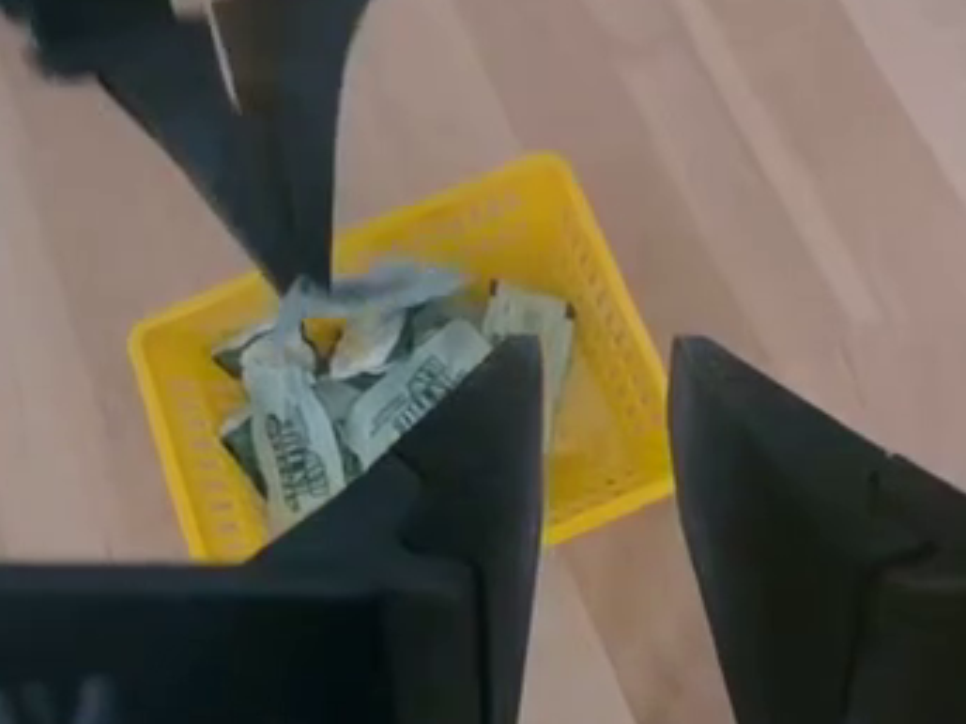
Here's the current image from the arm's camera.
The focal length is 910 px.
* **the yellow tray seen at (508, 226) offset from gripper (L/R) (millimeters; positive means left):** +9
* **the yellow tray approach depth from the gripper tips (millimeters):** 208
